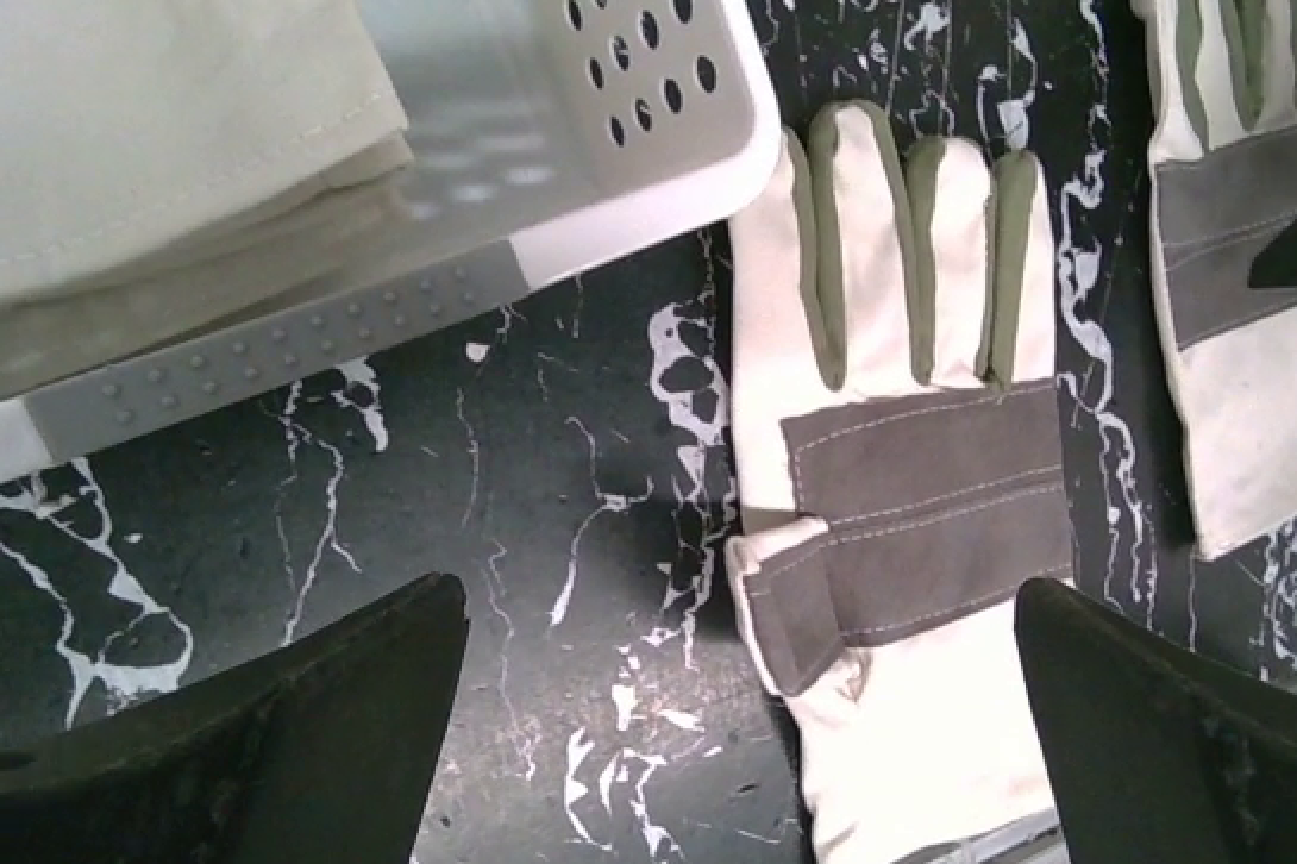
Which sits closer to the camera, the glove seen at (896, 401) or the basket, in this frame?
the basket
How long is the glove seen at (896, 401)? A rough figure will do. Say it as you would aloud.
two hundred fifty millimetres
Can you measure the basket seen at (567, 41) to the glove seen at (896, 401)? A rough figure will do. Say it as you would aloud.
one hundred forty-four millimetres
